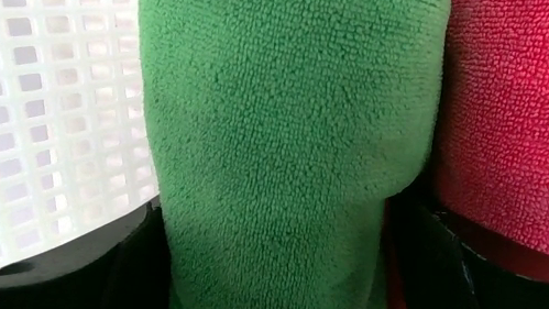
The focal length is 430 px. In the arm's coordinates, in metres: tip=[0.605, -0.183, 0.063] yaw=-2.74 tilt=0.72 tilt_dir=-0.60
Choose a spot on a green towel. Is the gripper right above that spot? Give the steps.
Green towel: at (281, 146)
Going straight down, the gripper lands at: (290, 185)
Offset right in the picture ≈ 0.025 m (measured parallel to the ground, though from here the point appears left of the landing spot)
Offset up in the picture ≈ 0.034 m
Picture right, in the arm's axes = (cos(yaw), sin(yaw)) = (cos(-2.74), sin(-2.74)) = (-0.920, -0.391)
Picture up, in the arm's axes = (-sin(yaw), cos(yaw)) = (0.391, -0.920)
Move = offset right × picture right + offset up × picture up = 0.025 × (-0.920, -0.391) + 0.034 × (0.391, -0.920) = (-0.010, -0.041) m
New position = tip + move = (0.605, -0.183) + (-0.010, -0.041) = (0.595, -0.224) m
Length of the move = √((-0.010)² + (-0.041)²) = 0.042 m
Lined up (within 0.02 m)? 0.042 ≥ 0.02, so no
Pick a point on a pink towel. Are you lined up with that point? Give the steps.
Pink towel: at (545, 69)
Going straight down, the gripper lands at: (290, 185)
Offset right in the picture ≈ 0.070 m
Offset up in the picture ≈ 0.047 m
Picture right, in the arm's axes = (cos(yaw), sin(yaw)) = (cos(-2.74), sin(-2.74)) = (-0.920, -0.391)
Picture up, in the arm's axes = (-sin(yaw), cos(yaw)) = (0.391, -0.920)
Move = offset right × picture right + offset up × picture up = 0.070 × (-0.920, -0.391) + 0.047 × (0.391, -0.920) = (-0.046, -0.071) m
New position = tip + move = (0.605, -0.183) + (-0.046, -0.071) = (0.559, -0.254) m
Length of the move = √((-0.046)² + (-0.071)²) = 0.085 m
Lined up (within 0.02 m)? 0.085 ≥ 0.02, so no
